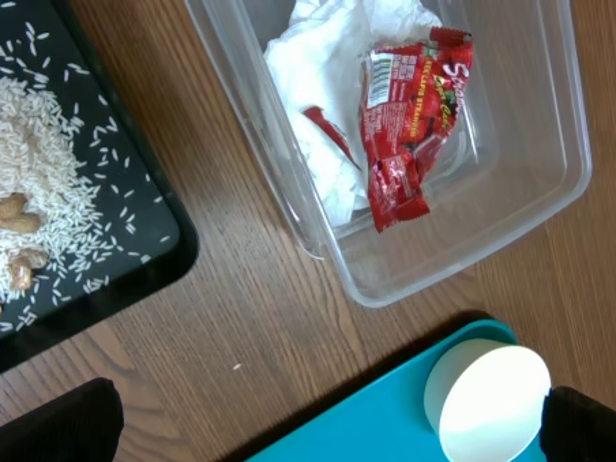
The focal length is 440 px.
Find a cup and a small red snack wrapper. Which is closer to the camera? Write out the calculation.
Cup: pixel (487, 387), depth ≈ 37.9 cm
Small red snack wrapper: pixel (417, 74), depth ≈ 26.8 cm
Comparison: 26.8 < 37.9
Answer: small red snack wrapper
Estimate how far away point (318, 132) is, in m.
0.294
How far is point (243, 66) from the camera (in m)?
0.289
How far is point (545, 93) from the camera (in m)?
0.292
